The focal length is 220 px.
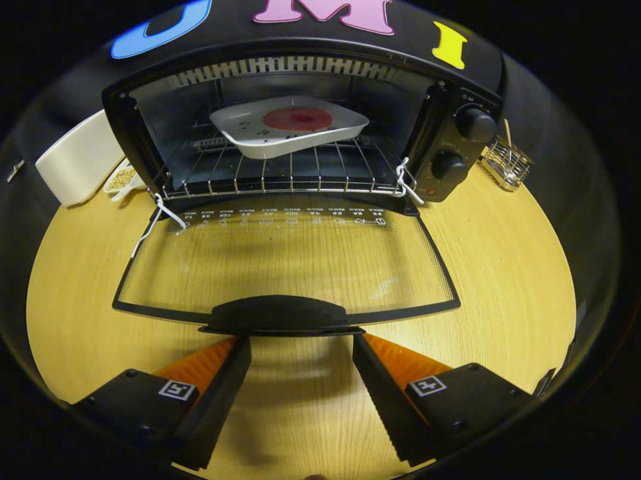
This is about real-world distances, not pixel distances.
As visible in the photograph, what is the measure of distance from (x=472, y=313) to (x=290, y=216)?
0.233 meters

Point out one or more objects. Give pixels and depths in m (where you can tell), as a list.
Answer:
- white curved container (78,160)
- white square dish (244,130): 0.179 m
- black toaster oven (457,143): 0.155 m
- wire rack (270,175)
- small wire basket (505,163)

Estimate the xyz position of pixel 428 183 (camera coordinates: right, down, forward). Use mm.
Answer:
(117, -70, 208)

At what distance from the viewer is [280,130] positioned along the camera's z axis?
7.19 inches

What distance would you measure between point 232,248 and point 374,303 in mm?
144

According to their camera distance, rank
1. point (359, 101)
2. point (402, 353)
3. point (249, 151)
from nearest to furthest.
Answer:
point (402, 353), point (249, 151), point (359, 101)

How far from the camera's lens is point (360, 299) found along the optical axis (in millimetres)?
181

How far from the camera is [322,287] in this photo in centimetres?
18.6

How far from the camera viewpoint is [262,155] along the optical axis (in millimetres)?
165

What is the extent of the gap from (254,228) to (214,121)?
149 mm

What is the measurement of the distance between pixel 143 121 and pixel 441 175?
28.0 cm

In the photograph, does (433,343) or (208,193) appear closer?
(433,343)

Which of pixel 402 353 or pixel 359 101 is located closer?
pixel 402 353

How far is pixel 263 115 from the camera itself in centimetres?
20.5

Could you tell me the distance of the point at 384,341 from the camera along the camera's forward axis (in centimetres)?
12.5

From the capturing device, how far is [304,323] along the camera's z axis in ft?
0.422

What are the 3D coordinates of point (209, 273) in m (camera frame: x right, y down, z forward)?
(-0.102, 0.035, 0.183)

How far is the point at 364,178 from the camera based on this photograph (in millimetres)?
197
